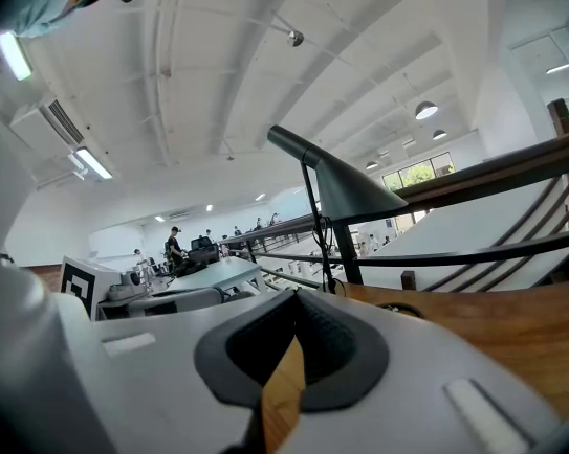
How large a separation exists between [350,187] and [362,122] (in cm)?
556.4

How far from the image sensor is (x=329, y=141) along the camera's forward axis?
5.07 meters

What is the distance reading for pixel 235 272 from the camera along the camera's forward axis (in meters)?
1.32

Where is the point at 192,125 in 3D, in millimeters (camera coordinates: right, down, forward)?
(-2139, -2259, 2918)

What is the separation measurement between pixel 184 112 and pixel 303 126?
322.8cm

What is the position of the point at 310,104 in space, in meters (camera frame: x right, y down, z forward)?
(0.623, -3.090, 3.272)

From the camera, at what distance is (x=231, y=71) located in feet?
6.34

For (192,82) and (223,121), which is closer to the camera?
(192,82)

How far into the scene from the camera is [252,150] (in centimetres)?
472.2

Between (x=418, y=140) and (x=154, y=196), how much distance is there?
29.178 ft

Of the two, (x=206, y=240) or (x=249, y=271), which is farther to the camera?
(x=206, y=240)

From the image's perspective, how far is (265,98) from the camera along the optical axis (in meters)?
2.86

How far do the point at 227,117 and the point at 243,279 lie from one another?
11.533 feet

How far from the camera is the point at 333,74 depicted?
237.7 centimetres

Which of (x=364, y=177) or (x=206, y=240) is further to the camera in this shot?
(x=206, y=240)

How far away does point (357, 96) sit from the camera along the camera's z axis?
299.2 cm

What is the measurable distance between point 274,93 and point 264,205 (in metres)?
3.87

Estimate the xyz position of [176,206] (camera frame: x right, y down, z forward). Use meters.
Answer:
(-3.296, -0.567, 4.342)

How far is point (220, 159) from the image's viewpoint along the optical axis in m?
4.50

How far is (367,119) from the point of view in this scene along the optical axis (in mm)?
3922

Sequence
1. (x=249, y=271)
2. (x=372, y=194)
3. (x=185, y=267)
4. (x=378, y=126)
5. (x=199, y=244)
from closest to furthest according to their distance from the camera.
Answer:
(x=372, y=194) < (x=249, y=271) < (x=185, y=267) < (x=199, y=244) < (x=378, y=126)

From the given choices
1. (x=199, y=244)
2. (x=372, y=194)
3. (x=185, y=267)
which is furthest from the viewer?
(x=199, y=244)

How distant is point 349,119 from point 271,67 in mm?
2918
